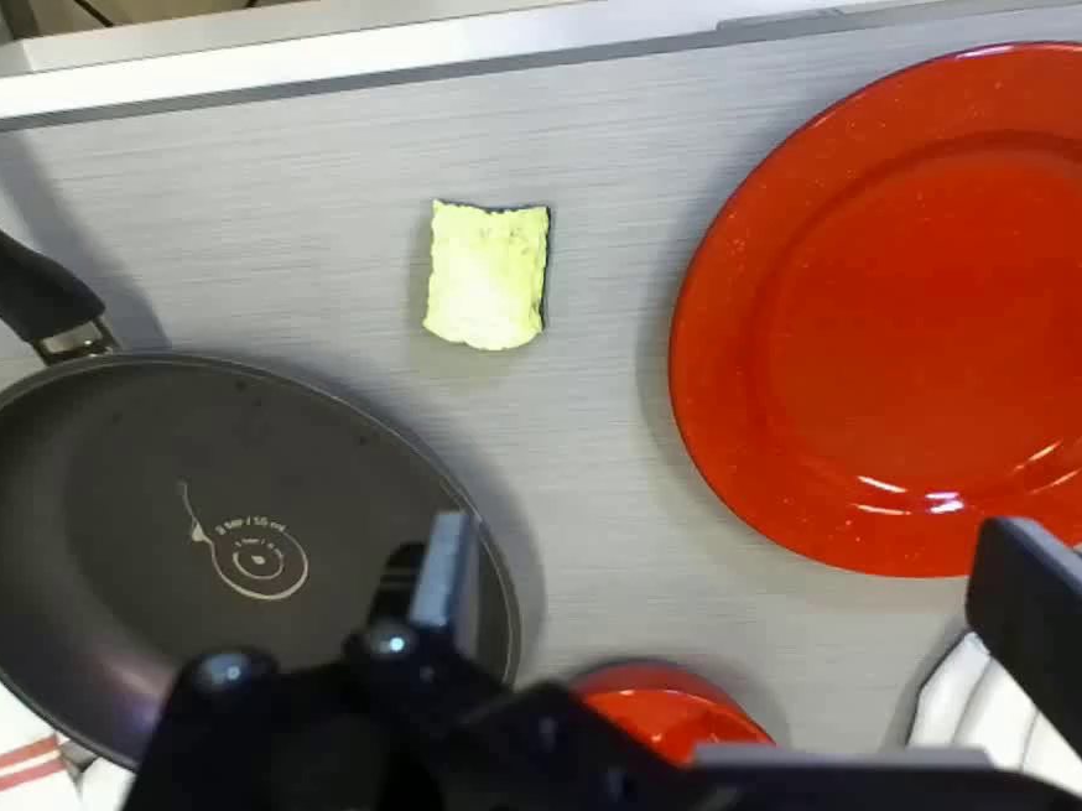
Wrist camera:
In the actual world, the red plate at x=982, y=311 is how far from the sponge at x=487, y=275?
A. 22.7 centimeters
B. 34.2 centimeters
A. 22.7 centimeters
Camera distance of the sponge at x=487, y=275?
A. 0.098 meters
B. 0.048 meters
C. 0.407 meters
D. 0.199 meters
C. 0.407 meters
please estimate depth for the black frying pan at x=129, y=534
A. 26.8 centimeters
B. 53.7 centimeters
B. 53.7 centimeters
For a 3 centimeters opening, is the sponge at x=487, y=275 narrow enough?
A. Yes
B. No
B. No
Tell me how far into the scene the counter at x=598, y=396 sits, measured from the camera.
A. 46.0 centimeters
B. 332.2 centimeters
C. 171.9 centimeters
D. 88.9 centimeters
A. 46.0 centimeters
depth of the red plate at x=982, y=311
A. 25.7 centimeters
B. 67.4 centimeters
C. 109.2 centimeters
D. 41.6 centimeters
D. 41.6 centimeters
